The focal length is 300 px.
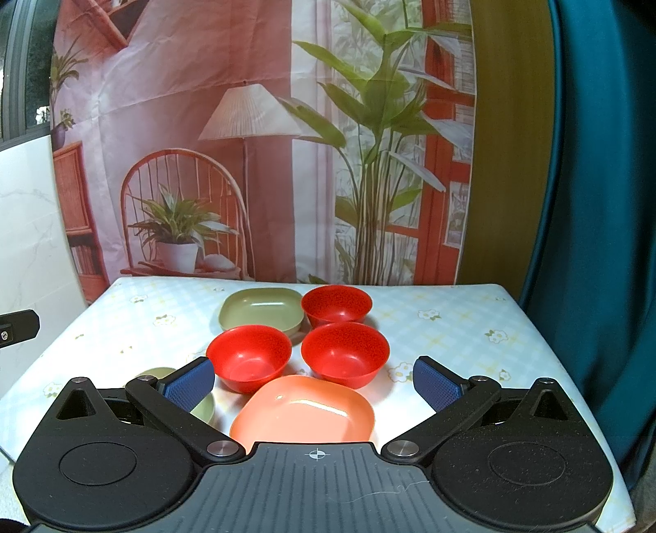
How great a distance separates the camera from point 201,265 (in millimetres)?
790

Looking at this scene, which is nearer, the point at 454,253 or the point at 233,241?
the point at 454,253

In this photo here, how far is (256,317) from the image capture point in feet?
1.807

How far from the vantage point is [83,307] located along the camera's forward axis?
1041 millimetres

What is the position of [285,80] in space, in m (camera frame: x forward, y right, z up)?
(0.543, -0.062, 0.435)

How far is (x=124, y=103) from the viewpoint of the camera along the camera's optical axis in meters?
0.595

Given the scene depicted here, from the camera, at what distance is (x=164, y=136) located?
0.633 metres

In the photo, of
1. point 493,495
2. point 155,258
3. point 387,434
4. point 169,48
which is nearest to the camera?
point 493,495

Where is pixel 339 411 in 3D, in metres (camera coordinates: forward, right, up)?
(0.355, 0.031, -0.154)

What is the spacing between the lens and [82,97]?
58.4 centimetres

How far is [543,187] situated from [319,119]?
1.906 ft

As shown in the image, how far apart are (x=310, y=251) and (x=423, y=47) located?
54.5cm

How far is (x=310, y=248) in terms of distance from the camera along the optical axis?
0.726m

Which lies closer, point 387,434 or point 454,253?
point 387,434

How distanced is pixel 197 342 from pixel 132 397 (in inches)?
17.70

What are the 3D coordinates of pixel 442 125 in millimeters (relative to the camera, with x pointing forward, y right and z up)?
(537, 267, 336)

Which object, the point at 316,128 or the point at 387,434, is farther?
the point at 316,128

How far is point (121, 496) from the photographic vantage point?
1.43 inches

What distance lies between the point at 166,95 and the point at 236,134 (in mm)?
229

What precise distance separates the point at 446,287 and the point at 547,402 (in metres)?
0.627

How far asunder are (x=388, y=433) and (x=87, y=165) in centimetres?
101.4

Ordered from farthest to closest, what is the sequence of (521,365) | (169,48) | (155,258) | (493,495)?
(155,258) > (169,48) > (521,365) > (493,495)

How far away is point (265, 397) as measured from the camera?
0.358 metres
